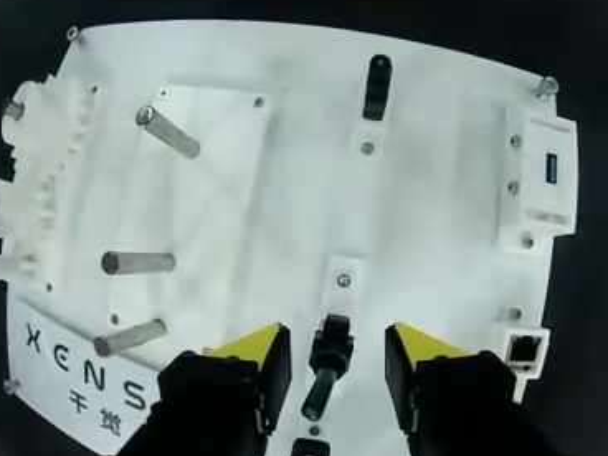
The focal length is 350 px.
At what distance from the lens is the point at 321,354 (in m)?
0.107

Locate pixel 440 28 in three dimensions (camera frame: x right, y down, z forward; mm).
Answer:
(66, -100, 145)

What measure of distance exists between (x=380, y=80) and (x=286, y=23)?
0.257 feet

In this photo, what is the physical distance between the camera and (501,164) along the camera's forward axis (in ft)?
0.427

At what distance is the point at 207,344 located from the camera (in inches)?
5.50

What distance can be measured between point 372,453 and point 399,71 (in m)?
0.171

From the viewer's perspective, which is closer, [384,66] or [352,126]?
[384,66]

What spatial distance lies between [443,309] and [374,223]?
4.5 cm

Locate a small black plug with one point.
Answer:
[323, 372]

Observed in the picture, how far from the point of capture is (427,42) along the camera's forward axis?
0.145 meters

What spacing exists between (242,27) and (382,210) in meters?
0.114

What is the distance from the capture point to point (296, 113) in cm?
14.4

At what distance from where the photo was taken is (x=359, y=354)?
133 millimetres

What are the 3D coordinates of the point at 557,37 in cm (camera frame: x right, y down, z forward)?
(13.9, -10.7, 13.6)

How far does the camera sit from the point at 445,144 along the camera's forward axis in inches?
5.30

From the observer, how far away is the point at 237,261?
141 millimetres

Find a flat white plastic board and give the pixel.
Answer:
(256, 195)

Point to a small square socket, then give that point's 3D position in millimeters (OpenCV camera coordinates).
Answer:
(524, 344), at (82, 47, 109)

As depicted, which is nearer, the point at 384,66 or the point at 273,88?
the point at 384,66

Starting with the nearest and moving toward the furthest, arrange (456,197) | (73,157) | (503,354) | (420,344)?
1. (420,344)
2. (503,354)
3. (456,197)
4. (73,157)
